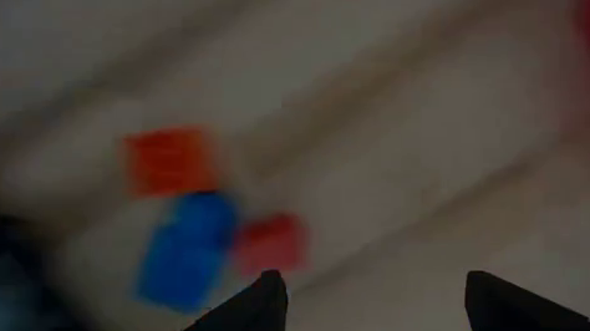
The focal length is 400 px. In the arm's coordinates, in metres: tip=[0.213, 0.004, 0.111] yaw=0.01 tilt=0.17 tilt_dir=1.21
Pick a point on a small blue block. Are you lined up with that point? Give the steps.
Small blue block: pixel (193, 239)
Going straight down, the gripper lands at: (349, 210)
Offset right in the picture ≈ -0.078 m
Offset up in the picture ≈ -0.009 m
Picture right, in the arm's axes = (cos(yaw), sin(yaw)) = (cos(0.01), sin(0.01)) = (1.000, 0.010)
Picture up, in the arm's axes = (-sin(yaw), cos(yaw)) = (-0.010, 1.000)
Move = offset right × picture right + offset up × picture up = -0.078 × (1.000, 0.010) + (-0.009) × (-0.010, 1.000) = (-0.078, -0.010) m
Goal = tip + move = (0.213, 0.004) + (-0.078, -0.010) = (0.135, -0.006) m
Length of the move = √((-0.078)² + (-0.010)²) = 0.079 m
Lined up (within 0.02 m)? 0.079 ≥ 0.02, so no
